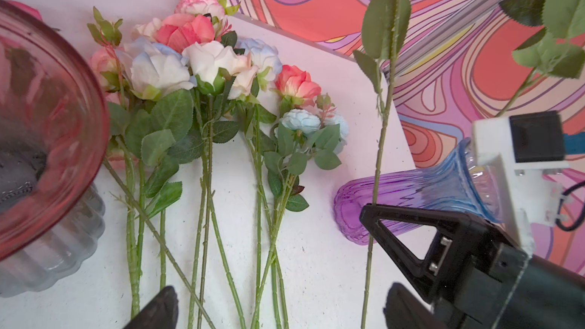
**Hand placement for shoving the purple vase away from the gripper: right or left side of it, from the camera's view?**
left

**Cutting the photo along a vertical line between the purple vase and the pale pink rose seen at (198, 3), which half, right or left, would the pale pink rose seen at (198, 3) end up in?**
left

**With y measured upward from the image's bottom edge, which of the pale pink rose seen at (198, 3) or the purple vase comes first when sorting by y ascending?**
the purple vase

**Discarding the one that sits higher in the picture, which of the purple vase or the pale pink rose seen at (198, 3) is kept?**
the purple vase

